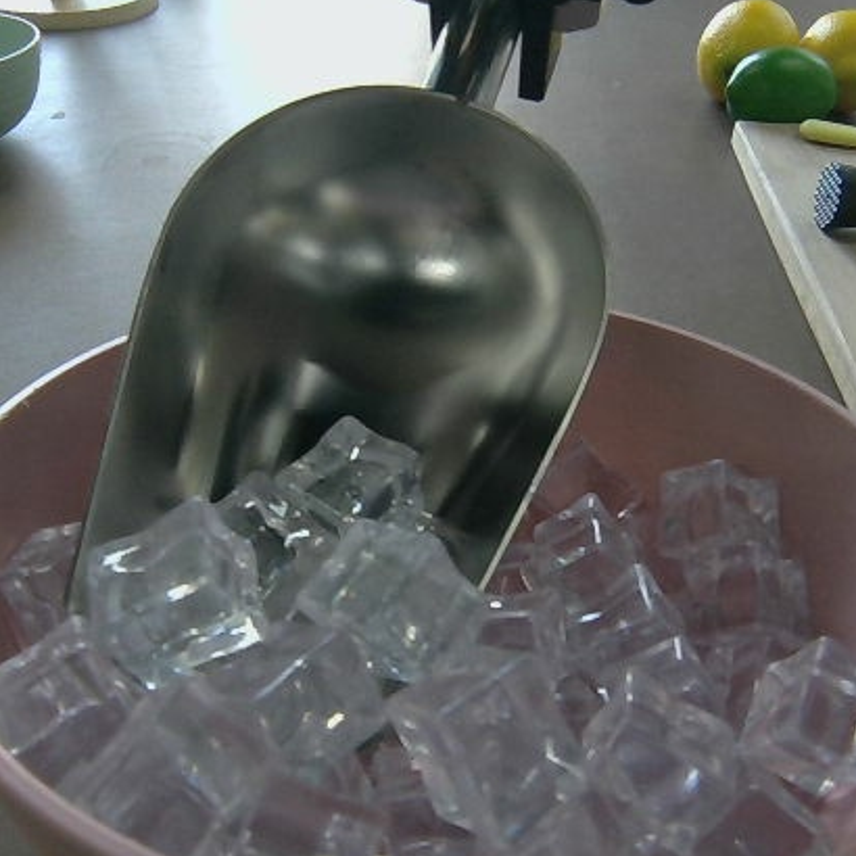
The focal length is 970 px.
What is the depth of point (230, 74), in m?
0.70
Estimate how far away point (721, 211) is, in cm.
53.7
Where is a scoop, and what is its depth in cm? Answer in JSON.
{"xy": [383, 255], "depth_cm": 22.7}
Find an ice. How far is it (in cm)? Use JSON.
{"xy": [170, 589], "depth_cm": 19.3}
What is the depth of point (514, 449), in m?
0.22
